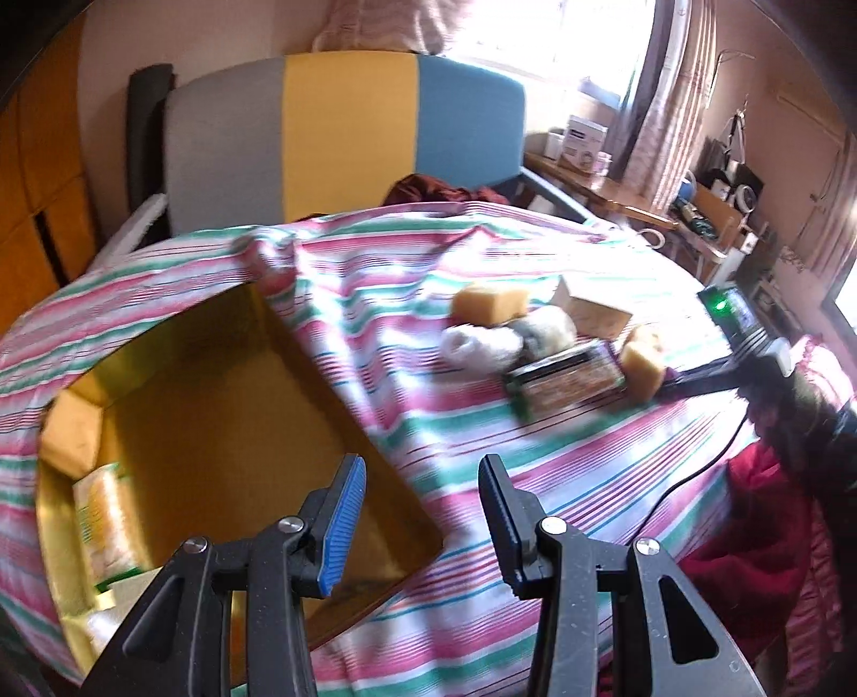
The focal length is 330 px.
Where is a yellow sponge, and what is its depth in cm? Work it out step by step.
Pixel: (483, 306)
Opposite edges: (452, 303), (527, 308)
Size in the image = sqrt((527 - 452)^2 + (308 - 303)^2) = 75 px
Physical size ≈ 7.6 cm
Depth = focal length * physical size / size in the image = 330 * 7.6 / 75 = 33.4 cm
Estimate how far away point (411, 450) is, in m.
0.225
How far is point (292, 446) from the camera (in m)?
0.226
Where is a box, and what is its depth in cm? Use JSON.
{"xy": [584, 136], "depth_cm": 88.2}
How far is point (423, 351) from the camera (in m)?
0.301
